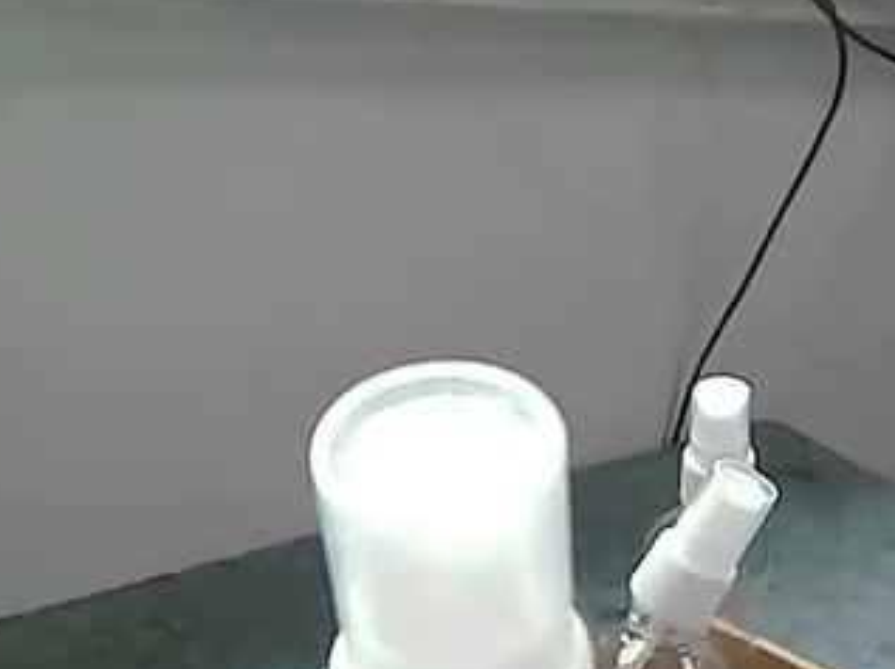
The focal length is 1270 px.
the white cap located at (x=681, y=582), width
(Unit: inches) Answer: About 0.9 in, judging by the image.
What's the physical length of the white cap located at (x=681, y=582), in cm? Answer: It comes to about 5.8 cm.
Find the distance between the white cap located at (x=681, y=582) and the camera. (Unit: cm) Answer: 41.1 cm.
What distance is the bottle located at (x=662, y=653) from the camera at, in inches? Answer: About 16.6 in.
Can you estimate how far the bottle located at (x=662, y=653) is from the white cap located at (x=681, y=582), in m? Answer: Straight line: 0.027 m.
